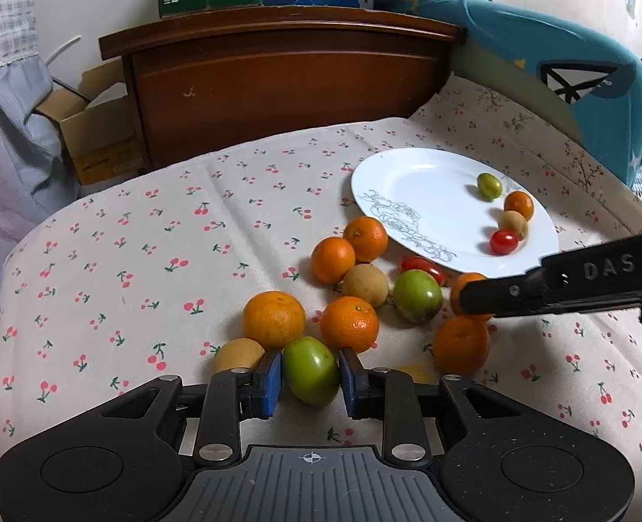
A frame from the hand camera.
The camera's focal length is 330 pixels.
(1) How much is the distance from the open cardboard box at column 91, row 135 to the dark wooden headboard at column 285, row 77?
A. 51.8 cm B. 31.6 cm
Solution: B
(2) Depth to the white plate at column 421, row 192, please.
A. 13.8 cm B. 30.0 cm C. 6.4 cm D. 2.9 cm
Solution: B
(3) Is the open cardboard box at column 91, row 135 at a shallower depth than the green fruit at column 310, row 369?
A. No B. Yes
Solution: A
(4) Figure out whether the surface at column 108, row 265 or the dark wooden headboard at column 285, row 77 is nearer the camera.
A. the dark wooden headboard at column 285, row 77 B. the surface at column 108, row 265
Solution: B
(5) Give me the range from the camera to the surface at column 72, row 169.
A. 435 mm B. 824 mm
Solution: A
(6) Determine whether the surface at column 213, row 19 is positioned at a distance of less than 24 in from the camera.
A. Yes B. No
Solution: A
